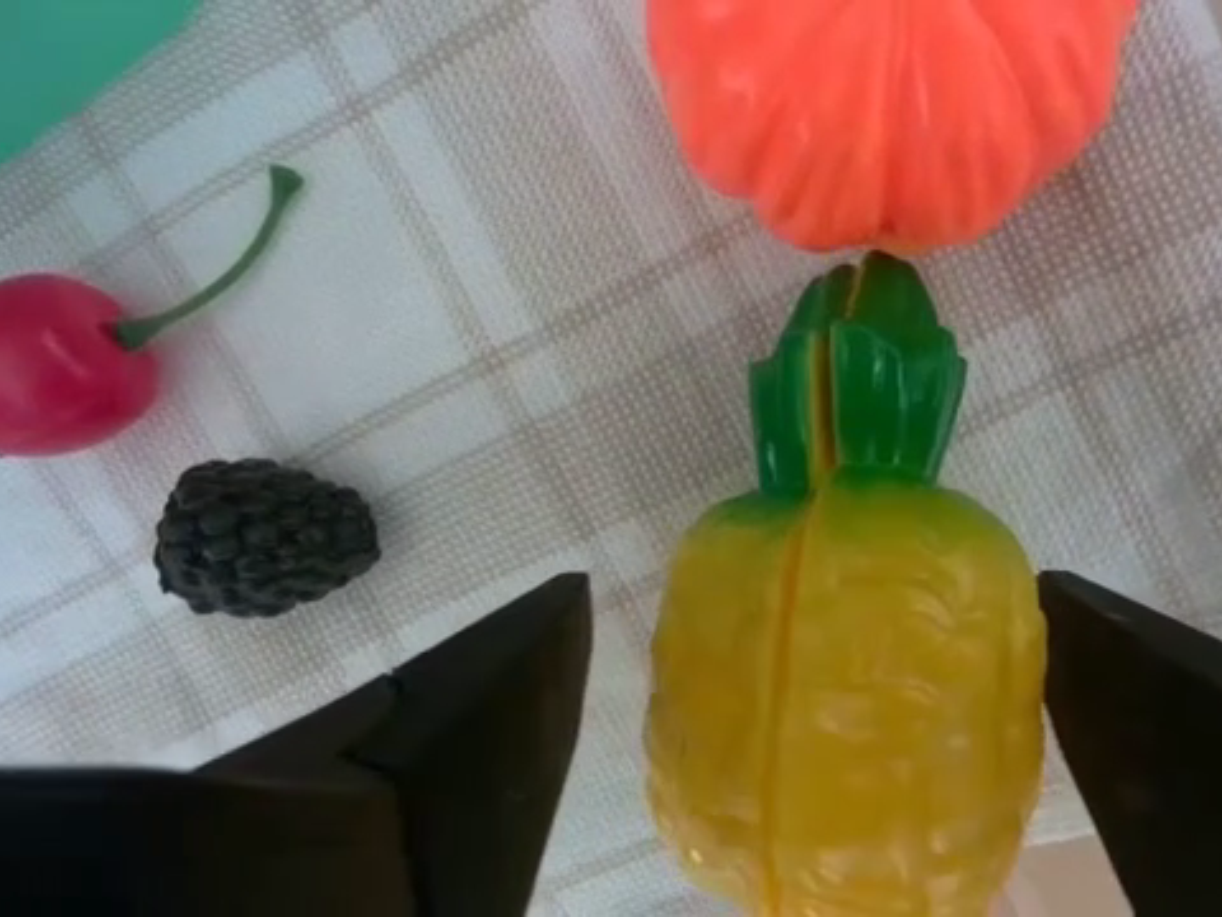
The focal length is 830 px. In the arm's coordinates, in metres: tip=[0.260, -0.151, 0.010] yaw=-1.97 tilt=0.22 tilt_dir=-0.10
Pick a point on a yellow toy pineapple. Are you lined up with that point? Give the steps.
Yellow toy pineapple: pixel (841, 689)
Spot straight below the gripper: (796, 611)
Error right in the picture ≈ 0.004 m
Error up in the picture ≈ 0.002 m
Picture right, in the arm's axes = (cos(yaw), sin(yaw)) = (cos(-1.97), sin(-1.97)) = (-0.389, -0.921)
Picture up, in the arm's axes = (-sin(yaw), cos(yaw)) = (0.921, -0.389)
Move = error right × picture right + error up × picture up = 0.004 × (-0.389, -0.921) + 0.002 × (0.921, -0.389) = (0.000, -0.004) m
Goal = tip + move = (0.260, -0.151) + (0.000, -0.004) = (0.260, -0.155) m
Distance to move = √(0.000² + (-0.004)²) = 0.004 m
Lined up (within 0.02 m)? 0.004 < 0.02, so yes
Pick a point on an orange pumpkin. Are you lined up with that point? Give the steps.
Orange pumpkin: pixel (879, 103)
Spot straight below the gripper: (796, 611)
Error right in the picture ≈ 0.006 m
Error up in the picture ≈ 0.057 m
Picture right, in the arm's axes = (cos(yaw), sin(yaw)) = (cos(-1.97), sin(-1.97)) = (-0.389, -0.921)
Picture up, in the arm's axes = (-sin(yaw), cos(yaw)) = (0.921, -0.389)
Move = error right × picture right + error up × picture up = 0.006 × (-0.389, -0.921) + 0.057 × (0.921, -0.389) = (0.050, -0.028) m
Goal = tip + move = (0.260, -0.151) + (0.050, -0.028) = (0.310, -0.179) m
Distance to move = √(0.050² + (-0.028)²) = 0.057 m
Lined up (within 0.02 m)? 0.057 ≥ 0.02, so no
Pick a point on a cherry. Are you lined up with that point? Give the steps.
Cherry: pixel (26, 370)
Spot straight below the gripper: (796, 611)
Error right in the picture ≈ -0.098 m
Error up in the picture ≈ 0.032 m
Picture right, in the arm's axes = (cos(yaw), sin(yaw)) = (cos(-1.97), sin(-1.97)) = (-0.389, -0.921)
Picture up, in the arm's axes = (-sin(yaw), cos(yaw)) = (0.921, -0.389)
Move = error right × picture right + error up × picture up = -0.098 × (-0.389, -0.921) + 0.032 × (0.921, -0.389) = (0.068, 0.078) m
Goal = tip + move = (0.260, -0.151) + (0.068, 0.078) = (0.328, -0.073) m
Distance to move = √(0.068² + 0.078²) = 0.103 m
Lined up (within 0.02 m)? 0.103 ≥ 0.02, so no
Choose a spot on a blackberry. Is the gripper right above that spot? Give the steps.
Blackberry: pixel (268, 533)
Spot straight below the gripper: (796, 611)
Error right in the picture ≈ -0.071 m
Error up in the picture ≈ 0.010 m
Picture right, in the arm's axes = (cos(yaw), sin(yaw)) = (cos(-1.97), sin(-1.97)) = (-0.389, -0.921)
Picture up, in the arm's axes = (-sin(yaw), cos(yaw)) = (0.921, -0.389)
Move = error right × picture right + error up × picture up = -0.071 × (-0.389, -0.921) + 0.010 × (0.921, -0.389) = (0.037, 0.062) m
Goal = tip + move = (0.260, -0.151) + (0.037, 0.062) = (0.297, -0.089) m
Distance to move = √(0.037² + 0.062²) = 0.072 m
Lined up (within 0.02 m)? 0.072 ≥ 0.02, so no
